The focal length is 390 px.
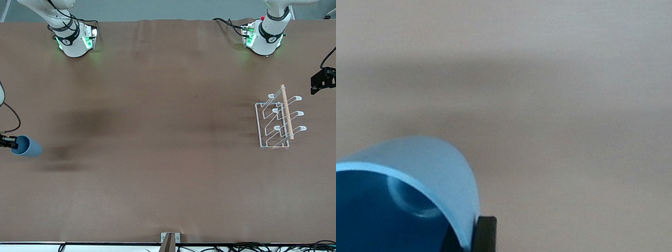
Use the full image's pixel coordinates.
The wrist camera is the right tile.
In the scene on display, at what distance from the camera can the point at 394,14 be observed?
358mm

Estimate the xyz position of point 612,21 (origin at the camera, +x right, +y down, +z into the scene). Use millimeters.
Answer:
(97, -94, 345)

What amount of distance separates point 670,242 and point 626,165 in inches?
3.49

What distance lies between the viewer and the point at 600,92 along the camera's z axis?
0.360m

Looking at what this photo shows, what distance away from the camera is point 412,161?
174 millimetres

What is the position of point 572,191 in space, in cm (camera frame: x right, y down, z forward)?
(6.5, 6.3, 38.3)

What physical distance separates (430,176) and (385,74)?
23.8 cm

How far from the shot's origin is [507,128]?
1.228 feet

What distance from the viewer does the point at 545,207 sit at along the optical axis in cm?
38.9

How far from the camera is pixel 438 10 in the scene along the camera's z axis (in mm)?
354

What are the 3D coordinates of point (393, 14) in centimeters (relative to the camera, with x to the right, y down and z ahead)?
(-10.4, -10.4, 35.8)

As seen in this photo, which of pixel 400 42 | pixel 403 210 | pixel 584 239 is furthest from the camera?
pixel 584 239

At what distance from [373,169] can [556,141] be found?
251 millimetres

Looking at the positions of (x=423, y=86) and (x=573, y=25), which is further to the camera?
(x=423, y=86)

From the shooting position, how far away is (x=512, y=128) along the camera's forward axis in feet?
1.227

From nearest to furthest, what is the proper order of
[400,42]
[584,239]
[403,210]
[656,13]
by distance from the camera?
1. [403,210]
2. [656,13]
3. [400,42]
4. [584,239]

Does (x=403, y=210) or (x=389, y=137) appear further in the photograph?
(x=389, y=137)

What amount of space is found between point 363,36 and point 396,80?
0.052 metres

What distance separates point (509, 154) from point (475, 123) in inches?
1.76

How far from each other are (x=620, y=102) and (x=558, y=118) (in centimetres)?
5.9

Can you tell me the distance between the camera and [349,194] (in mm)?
203

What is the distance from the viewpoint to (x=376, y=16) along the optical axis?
36.0cm
